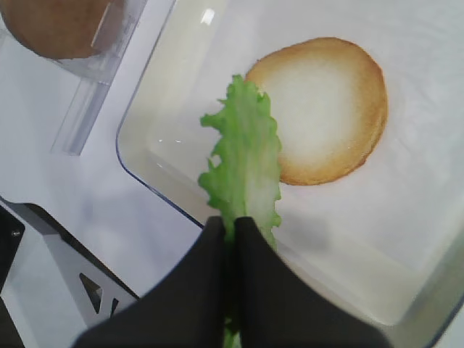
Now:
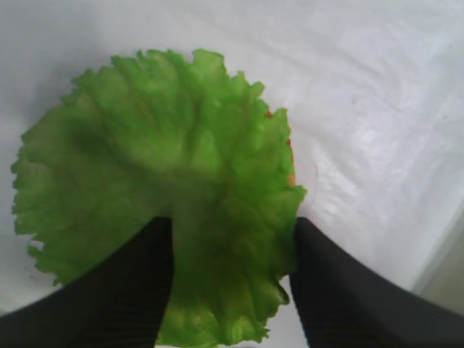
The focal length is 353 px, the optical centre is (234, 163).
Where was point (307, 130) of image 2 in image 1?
[399, 72]
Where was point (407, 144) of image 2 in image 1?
out of view
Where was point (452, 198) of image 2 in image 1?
out of view
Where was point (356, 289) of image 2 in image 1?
on the gripper
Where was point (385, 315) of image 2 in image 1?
on the gripper
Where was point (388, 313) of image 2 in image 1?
on the gripper
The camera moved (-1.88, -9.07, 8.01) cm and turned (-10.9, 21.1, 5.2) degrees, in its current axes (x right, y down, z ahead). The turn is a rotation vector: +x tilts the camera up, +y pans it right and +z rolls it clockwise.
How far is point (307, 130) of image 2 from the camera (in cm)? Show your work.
Same point in image 1: (399, 72)
Lens distortion: small
Without the rotation = (399, 72) rotated by (10.9, -21.1, -5.2) degrees = (253, -1)
Parallax in y = -1 - 130 = -131 px
Pixels from centre = -1 - 163 = -164 px
Depth = (focal length * move down - pixels from centre * move ahead) / parallax = (353 * (-9.07) - (-164) * 8.01) / (-131) = (-3201.71 - (-1313.64)) / (-131) = -1888.07 / (-131) = 14.4 cm
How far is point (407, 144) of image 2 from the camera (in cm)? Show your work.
Same point in image 1: out of view, so can't triangulate
Depth ~ 14.4 cm
